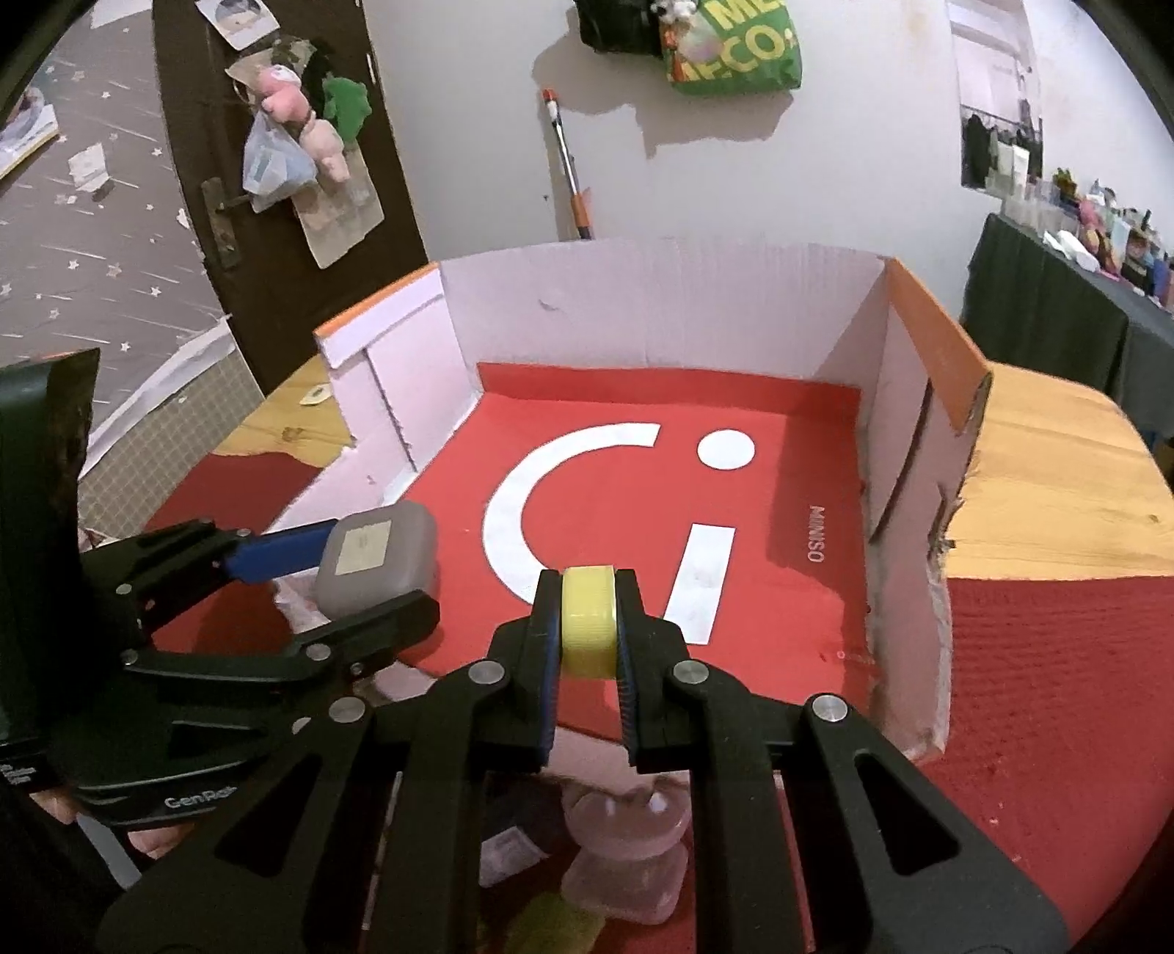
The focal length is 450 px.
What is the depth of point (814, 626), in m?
0.153
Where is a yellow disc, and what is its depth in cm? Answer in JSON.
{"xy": [588, 621], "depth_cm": 9.9}
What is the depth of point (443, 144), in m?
1.149
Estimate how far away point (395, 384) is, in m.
0.255
